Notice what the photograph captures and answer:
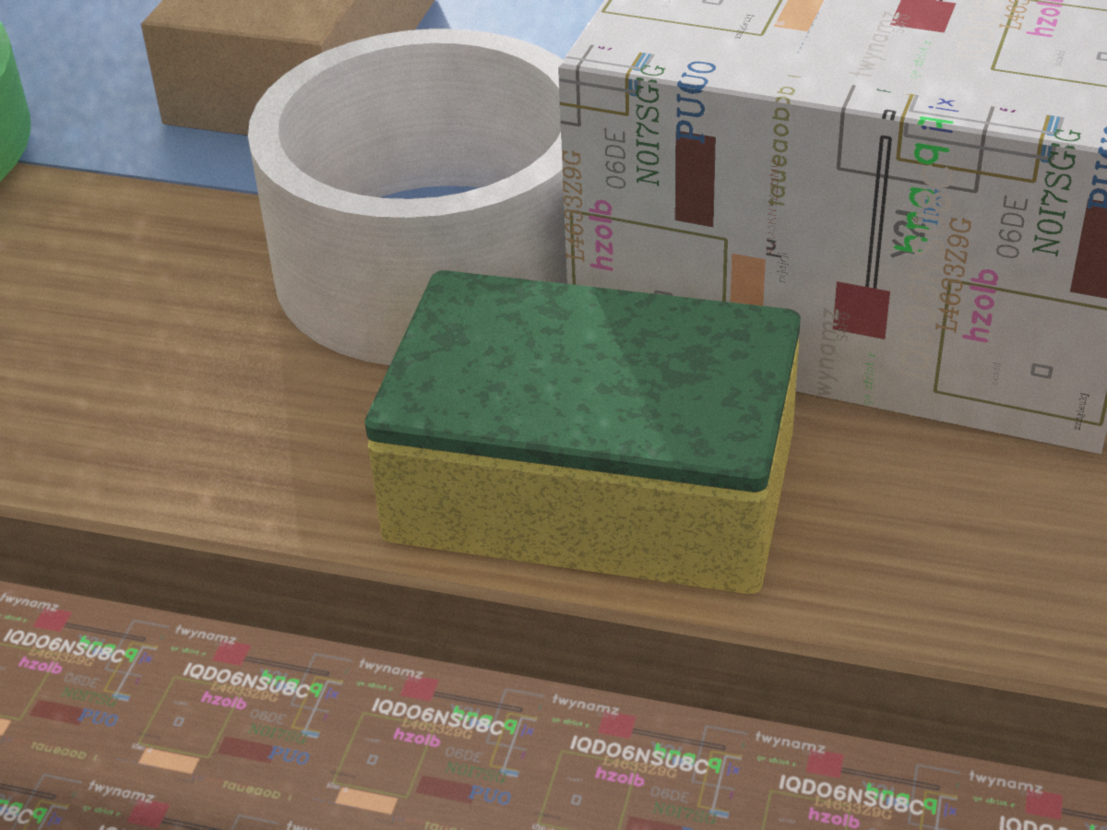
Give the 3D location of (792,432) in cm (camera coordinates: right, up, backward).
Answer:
(6.0, -0.4, -44.4)

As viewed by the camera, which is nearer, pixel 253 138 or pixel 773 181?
pixel 773 181

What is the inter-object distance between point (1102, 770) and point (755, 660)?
8.0 cm

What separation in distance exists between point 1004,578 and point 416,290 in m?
0.160

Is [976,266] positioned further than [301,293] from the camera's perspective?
No

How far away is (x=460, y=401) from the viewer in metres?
0.398

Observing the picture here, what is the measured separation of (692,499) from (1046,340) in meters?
0.097

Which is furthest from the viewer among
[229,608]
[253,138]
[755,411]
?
[253,138]

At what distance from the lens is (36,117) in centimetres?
56.7

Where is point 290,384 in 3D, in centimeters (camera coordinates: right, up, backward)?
(-6.9, 0.8, -46.6)

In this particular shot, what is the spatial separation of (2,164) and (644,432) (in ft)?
0.812

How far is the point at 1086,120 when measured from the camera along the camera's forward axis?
0.388m

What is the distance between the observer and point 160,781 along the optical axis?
4.996ft

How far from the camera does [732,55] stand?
1.358 ft

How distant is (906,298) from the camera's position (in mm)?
422

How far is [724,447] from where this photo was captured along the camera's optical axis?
384 millimetres

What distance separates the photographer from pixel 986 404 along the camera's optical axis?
434 mm

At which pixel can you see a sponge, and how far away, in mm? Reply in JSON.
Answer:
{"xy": [588, 429], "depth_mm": 390}
